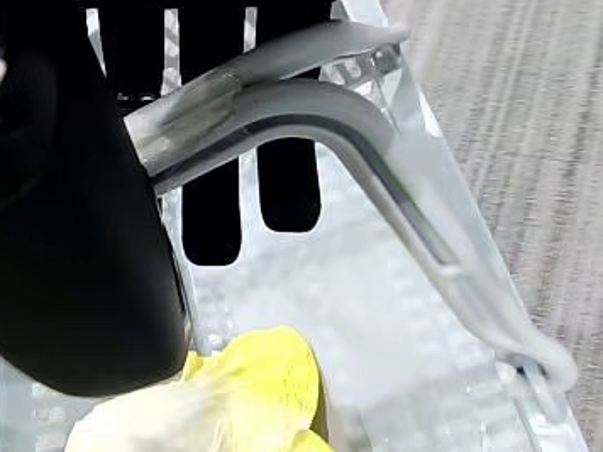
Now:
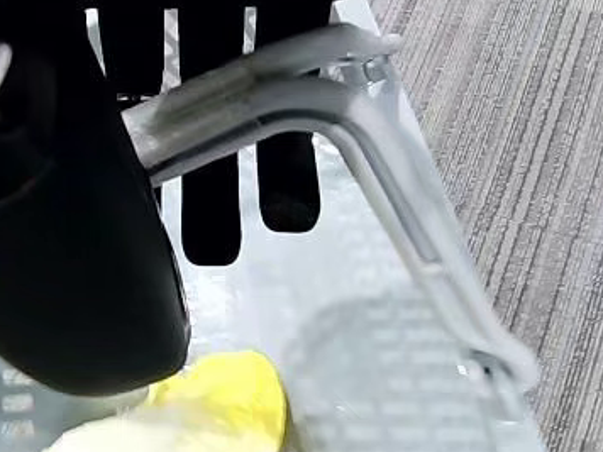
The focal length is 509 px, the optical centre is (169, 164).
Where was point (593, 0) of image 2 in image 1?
out of view
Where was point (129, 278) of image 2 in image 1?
on the gripper
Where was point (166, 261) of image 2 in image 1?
on the gripper
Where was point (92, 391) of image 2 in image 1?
on the gripper
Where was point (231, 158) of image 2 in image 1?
on the gripper
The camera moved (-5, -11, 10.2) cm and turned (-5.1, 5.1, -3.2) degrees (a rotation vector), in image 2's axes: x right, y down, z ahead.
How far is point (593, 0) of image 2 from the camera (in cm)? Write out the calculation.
In image 1: out of view, so can't triangulate
Depth by eye ~ 64.4 cm
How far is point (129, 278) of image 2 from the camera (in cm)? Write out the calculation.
In image 1: it moves with the camera, so can't triangulate
Depth by eye ~ 6.7 cm
